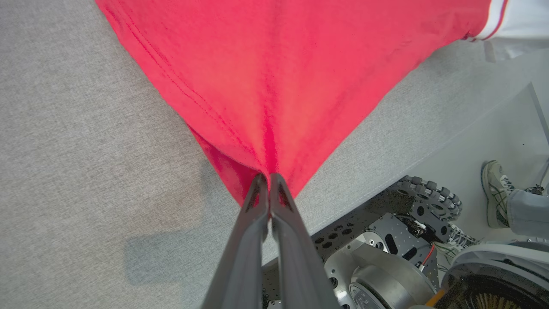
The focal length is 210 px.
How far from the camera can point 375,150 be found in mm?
259

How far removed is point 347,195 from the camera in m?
0.246

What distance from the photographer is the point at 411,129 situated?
281 millimetres

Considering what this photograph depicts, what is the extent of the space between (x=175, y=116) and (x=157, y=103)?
0.68 inches

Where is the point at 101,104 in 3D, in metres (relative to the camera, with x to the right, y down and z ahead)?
(-0.136, -0.047, 0.158)

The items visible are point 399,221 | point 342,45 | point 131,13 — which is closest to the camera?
point 131,13

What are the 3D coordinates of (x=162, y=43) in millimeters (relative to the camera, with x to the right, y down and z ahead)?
(-84, -90, 153)

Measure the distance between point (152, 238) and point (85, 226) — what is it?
4.9 cm

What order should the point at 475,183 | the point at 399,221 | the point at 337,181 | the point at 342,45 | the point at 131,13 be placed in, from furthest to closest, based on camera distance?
the point at 475,183 → the point at 399,221 → the point at 337,181 → the point at 342,45 → the point at 131,13

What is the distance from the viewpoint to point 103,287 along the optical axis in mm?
164

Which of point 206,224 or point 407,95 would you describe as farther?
point 407,95

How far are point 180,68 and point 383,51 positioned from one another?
18.1cm

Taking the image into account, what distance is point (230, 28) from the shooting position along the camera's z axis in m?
0.162

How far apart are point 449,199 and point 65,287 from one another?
748mm

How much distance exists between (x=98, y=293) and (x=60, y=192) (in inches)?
3.41

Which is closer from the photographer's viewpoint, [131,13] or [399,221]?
[131,13]

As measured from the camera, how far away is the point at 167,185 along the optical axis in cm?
17.6

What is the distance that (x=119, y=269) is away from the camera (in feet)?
0.548

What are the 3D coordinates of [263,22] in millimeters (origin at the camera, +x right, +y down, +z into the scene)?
(-9, -117, 170)

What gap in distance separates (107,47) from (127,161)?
0.092 meters

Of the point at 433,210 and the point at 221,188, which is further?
the point at 433,210

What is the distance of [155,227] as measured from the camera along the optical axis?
175 mm

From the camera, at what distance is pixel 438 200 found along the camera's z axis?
56.2cm
